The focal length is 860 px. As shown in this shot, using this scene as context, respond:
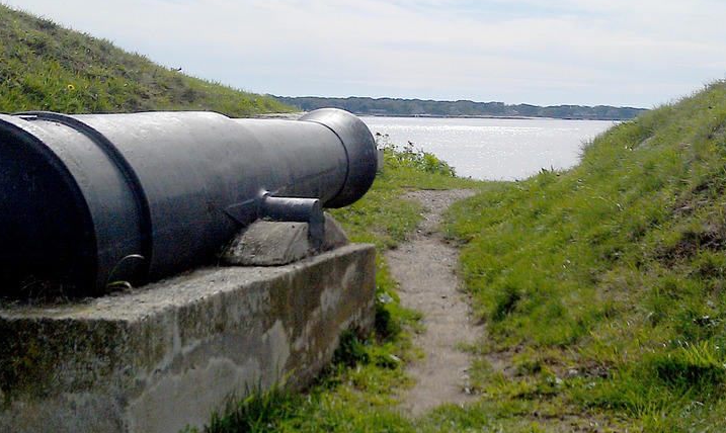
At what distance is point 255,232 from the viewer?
14.3 feet

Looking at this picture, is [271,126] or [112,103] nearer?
[271,126]

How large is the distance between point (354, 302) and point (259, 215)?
3.62ft

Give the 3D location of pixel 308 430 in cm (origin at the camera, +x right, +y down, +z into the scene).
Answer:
(-25, 99, 394)

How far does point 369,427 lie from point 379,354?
1263mm

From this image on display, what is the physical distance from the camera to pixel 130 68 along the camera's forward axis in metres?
14.4

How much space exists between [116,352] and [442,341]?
130 inches

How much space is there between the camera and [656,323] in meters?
4.99

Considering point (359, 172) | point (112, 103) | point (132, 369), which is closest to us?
point (132, 369)

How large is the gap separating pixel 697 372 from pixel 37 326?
3.12 meters

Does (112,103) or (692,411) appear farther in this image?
(112,103)

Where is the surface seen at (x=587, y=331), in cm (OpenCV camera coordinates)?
(139, 71, 526)

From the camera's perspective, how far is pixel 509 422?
4209mm

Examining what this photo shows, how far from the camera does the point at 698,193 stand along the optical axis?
6373 millimetres

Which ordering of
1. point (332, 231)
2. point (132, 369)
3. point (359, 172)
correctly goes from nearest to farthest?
1. point (132, 369)
2. point (332, 231)
3. point (359, 172)

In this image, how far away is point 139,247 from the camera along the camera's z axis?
11.7 ft

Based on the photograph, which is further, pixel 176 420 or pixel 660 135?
pixel 660 135

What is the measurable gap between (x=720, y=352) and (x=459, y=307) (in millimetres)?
2736

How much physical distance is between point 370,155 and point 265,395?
319cm

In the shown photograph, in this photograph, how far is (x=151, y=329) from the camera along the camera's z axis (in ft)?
10.0

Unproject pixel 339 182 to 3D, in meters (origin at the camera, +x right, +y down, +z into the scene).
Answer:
(-0.17, -0.24, 6.23)

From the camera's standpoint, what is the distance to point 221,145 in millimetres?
4358

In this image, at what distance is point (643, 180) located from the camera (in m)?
7.40
